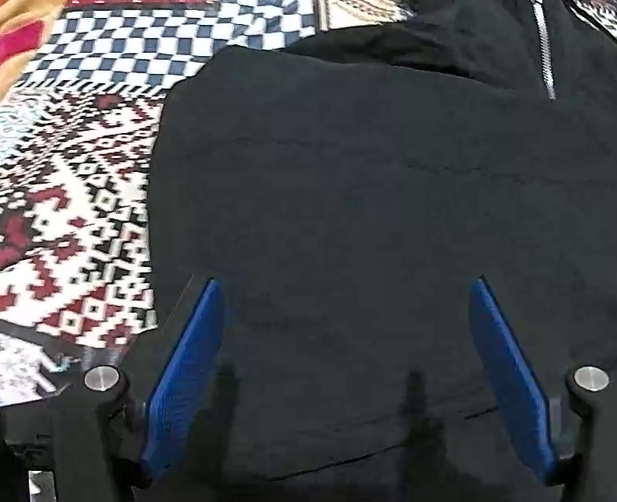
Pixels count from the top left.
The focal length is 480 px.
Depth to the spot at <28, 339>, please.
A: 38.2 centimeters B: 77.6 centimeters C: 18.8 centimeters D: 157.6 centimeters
C
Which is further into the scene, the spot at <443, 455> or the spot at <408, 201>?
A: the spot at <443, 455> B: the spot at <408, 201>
B
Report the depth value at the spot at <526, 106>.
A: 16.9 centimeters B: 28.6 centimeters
B
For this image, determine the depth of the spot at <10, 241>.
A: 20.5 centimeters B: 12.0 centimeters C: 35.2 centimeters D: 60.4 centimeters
A
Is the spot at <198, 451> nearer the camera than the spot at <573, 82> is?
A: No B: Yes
B
